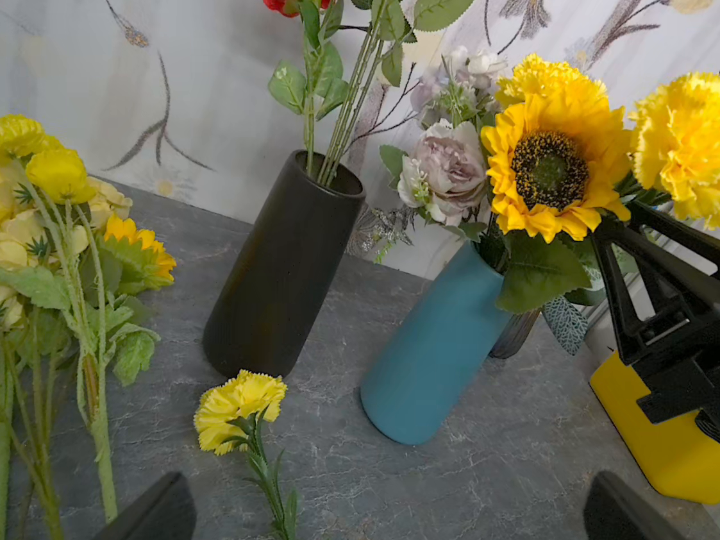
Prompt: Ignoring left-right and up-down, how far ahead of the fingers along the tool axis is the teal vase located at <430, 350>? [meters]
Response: about 0.261m

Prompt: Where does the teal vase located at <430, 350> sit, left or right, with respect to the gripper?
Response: right

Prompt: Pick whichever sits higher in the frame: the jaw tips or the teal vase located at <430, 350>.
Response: the teal vase located at <430, 350>

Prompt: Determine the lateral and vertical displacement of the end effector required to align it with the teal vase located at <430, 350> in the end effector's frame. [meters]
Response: right: 0.044m, then down: 0.173m

